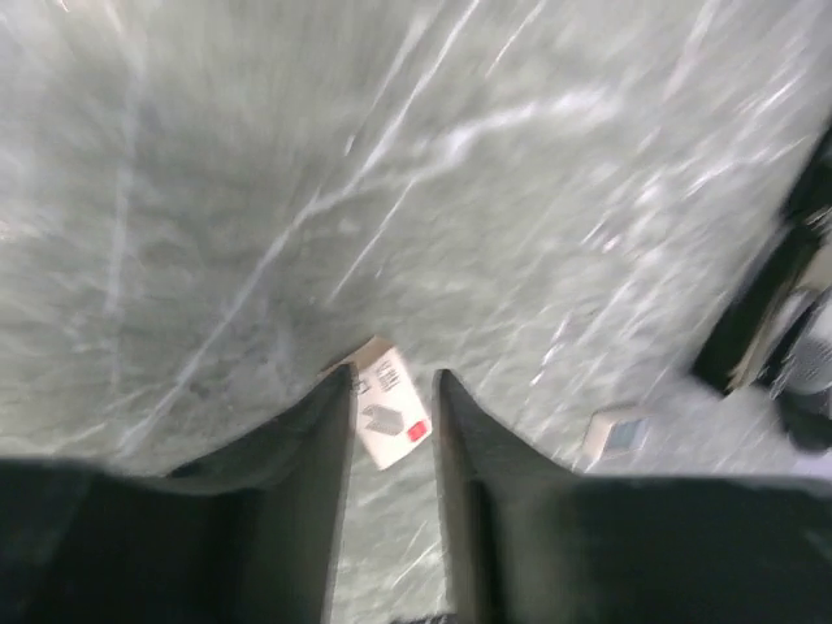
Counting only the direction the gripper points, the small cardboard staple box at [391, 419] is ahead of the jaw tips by 22 millimeters.
